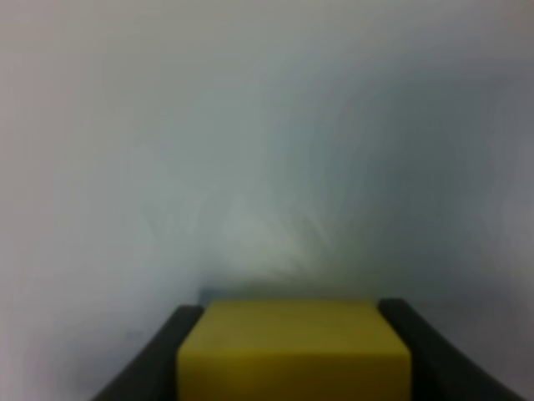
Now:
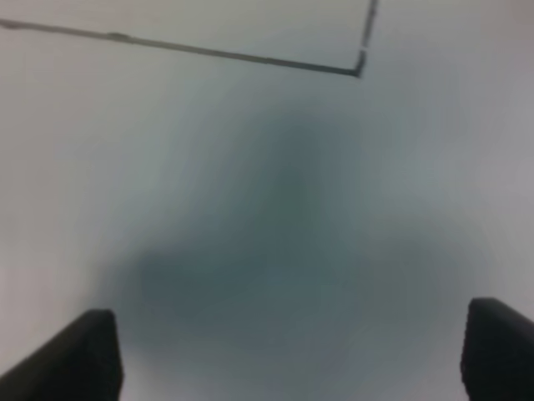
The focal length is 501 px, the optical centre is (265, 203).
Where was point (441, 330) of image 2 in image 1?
out of view
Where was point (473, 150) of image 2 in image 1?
out of view
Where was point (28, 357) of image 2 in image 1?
on the gripper
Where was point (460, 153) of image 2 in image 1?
out of view
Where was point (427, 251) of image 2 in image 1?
out of view
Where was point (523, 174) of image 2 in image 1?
out of view
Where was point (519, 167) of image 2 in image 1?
out of view
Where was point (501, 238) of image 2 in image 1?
out of view
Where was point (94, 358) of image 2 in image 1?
on the gripper
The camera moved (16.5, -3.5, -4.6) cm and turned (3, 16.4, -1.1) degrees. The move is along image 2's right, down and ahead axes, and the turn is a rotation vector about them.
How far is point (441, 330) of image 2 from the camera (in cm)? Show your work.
Same point in image 1: out of view, so can't triangulate
Depth ≈ 18.3 cm
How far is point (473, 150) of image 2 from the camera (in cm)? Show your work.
Same point in image 1: out of view, so can't triangulate
Depth ≈ 18.7 cm
